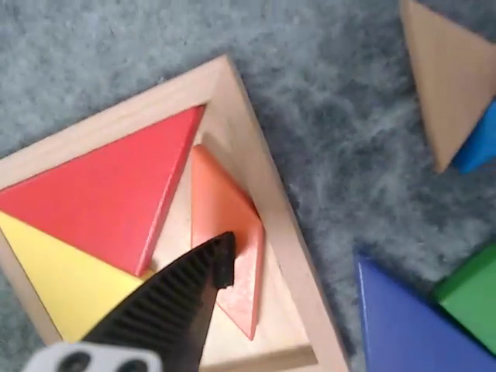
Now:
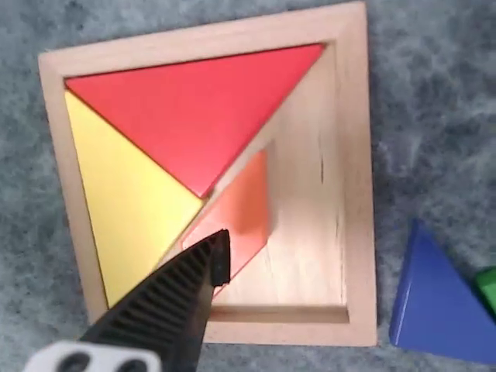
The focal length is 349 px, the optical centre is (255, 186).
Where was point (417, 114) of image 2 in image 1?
[321, 143]
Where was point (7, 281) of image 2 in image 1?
out of view
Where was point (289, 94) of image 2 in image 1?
[192, 157]
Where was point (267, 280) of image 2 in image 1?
[234, 337]
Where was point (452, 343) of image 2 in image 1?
[429, 363]
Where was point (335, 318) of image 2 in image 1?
[308, 360]
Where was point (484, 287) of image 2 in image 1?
[443, 303]
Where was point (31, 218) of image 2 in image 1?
[8, 326]
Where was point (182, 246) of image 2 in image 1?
hidden
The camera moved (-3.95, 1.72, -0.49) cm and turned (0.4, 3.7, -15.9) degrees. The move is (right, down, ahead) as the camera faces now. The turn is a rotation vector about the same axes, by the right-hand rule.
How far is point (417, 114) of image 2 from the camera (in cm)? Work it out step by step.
Match in image 1: (321, 143)
Lens distortion: small
Corrected for the turn = (321, 143) rotated by (-0.4, -3.7, 15.9) degrees = (307, 162)
Shift in x = 307 - 417 = -110 px
Pixels from centre = 307 - 255 = 52 px
Depth = (focal length · move right - pixels from centre · move ahead) / shift = (349 · (-3.95) - 52 · (-0.49)) / (-110) = (-1378.55 - (-25.48)) / (-110) = -1353.07 / (-110) = 12.3 cm
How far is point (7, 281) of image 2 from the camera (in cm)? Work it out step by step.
Match in image 1: out of view, so can't triangulate
Depth ≈ 17.5 cm
